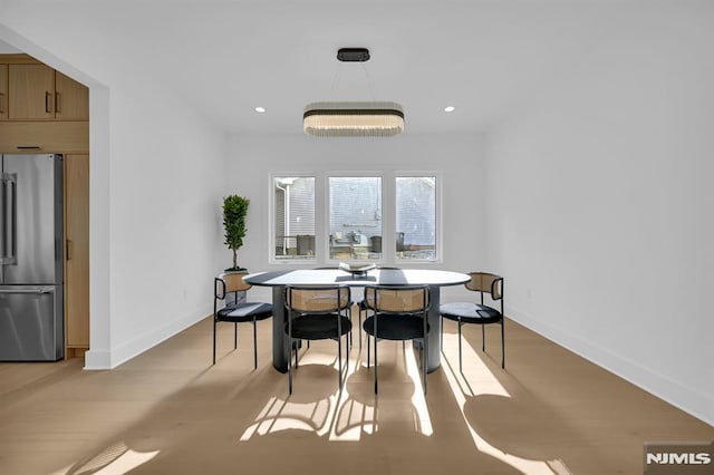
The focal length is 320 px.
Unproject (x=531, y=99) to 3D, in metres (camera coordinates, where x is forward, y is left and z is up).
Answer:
(3.98, -2.15, 1.70)

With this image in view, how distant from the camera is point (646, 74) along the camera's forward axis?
2525mm

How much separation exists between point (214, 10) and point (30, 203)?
2.44 metres

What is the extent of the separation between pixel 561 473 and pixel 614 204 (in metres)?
2.25

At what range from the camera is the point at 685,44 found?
7.39 ft

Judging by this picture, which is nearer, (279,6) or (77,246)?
(279,6)

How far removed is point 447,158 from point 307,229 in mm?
2648

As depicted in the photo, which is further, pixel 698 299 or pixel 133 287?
pixel 133 287

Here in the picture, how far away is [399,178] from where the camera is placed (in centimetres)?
551

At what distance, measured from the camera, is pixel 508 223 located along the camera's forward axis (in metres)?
4.67

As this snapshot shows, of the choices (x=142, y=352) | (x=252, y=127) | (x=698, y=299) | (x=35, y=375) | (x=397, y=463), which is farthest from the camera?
(x=252, y=127)

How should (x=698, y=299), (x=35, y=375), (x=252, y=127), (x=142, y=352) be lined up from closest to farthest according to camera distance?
(x=698, y=299), (x=35, y=375), (x=142, y=352), (x=252, y=127)

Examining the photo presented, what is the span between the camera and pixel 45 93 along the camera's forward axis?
3.06 metres

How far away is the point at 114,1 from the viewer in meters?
2.36

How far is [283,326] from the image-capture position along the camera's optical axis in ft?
9.24

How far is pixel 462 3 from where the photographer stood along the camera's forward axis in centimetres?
238

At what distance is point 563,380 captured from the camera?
269 centimetres

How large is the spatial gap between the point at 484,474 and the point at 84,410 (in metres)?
2.61

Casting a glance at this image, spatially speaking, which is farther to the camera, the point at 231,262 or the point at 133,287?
the point at 231,262

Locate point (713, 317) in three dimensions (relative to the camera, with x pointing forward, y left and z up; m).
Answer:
(2.09, -2.31, -0.52)

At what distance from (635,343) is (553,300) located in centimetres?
105

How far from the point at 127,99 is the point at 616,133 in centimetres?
454

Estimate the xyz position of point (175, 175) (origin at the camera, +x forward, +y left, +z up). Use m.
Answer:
(3.96, 2.23, 0.76)
